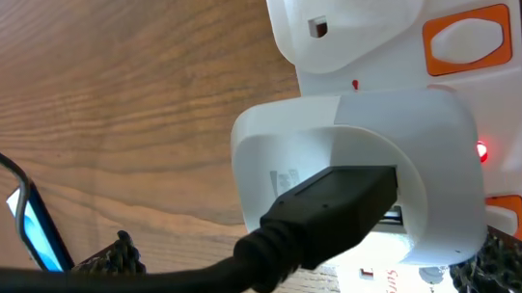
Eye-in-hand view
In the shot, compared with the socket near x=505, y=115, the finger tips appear lower.
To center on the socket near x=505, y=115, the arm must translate right.
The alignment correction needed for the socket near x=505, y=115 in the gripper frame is 63 millimetres right and 42 millimetres up.
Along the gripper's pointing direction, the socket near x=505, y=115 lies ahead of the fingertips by 12 millimetres.
